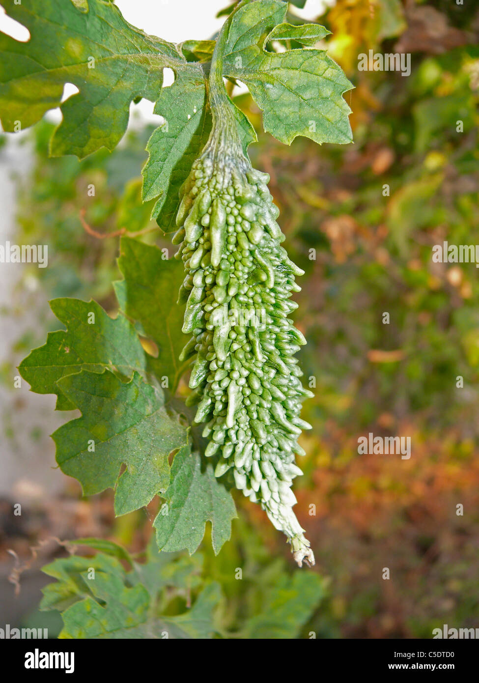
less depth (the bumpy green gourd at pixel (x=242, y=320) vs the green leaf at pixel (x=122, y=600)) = bumpy green gourd
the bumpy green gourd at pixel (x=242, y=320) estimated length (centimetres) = 14.8
